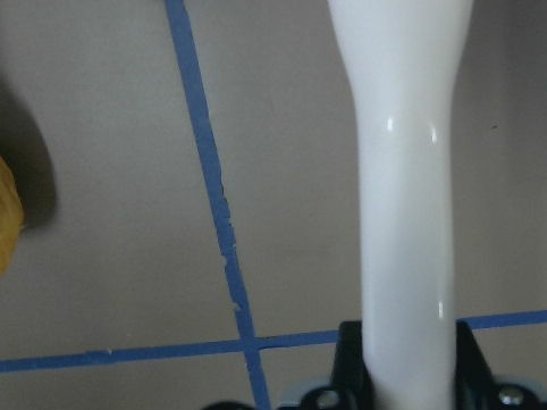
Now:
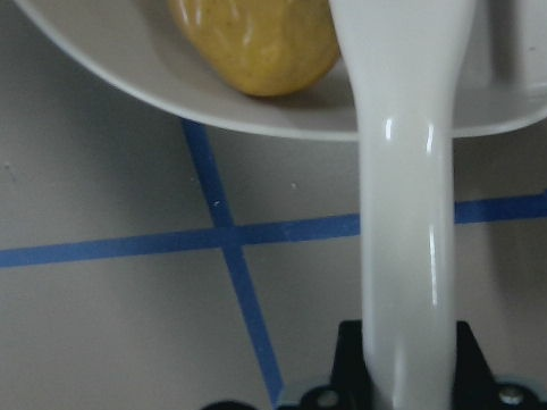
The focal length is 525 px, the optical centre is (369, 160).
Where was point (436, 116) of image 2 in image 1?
moved
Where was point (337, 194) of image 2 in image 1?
out of view
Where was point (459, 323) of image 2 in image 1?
on the gripper
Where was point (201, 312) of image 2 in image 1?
out of view
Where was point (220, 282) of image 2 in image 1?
out of view
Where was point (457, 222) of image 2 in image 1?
[26, 368]
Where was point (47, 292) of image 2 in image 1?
out of view
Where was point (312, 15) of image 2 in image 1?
out of view
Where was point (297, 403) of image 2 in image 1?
on the gripper
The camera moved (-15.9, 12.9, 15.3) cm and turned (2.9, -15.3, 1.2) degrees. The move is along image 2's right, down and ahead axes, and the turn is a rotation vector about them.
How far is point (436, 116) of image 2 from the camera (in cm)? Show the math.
Match in image 1: it moved, so can't triangulate
Estimated depth ≈ 12.4 cm
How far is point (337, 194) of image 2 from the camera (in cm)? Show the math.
Match in image 1: out of view, so can't triangulate
Estimated depth ≈ 22.6 cm
